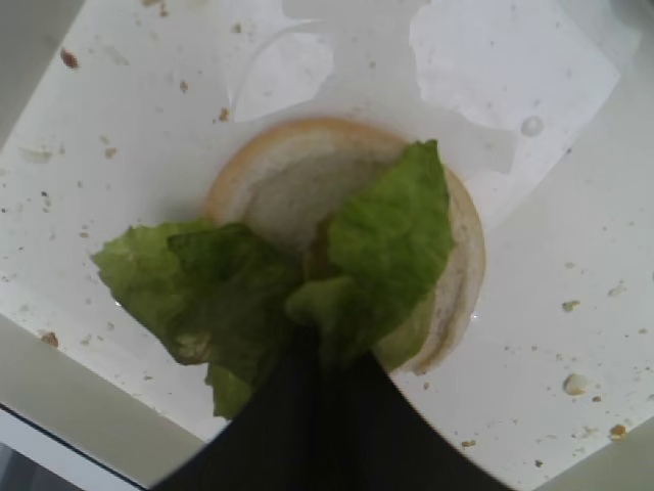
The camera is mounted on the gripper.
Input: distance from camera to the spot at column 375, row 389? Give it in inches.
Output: 3.5 inches.
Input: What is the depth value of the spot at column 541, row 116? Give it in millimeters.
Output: 143 millimeters from the camera.
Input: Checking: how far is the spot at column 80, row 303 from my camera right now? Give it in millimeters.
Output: Depth: 181 millimeters.
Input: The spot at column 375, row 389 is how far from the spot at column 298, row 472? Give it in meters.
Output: Just about 0.024 meters.
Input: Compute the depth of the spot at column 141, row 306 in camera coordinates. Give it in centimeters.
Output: Roughly 13.0 centimeters from the viewpoint.
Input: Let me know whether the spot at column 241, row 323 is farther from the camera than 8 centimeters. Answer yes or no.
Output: Yes.
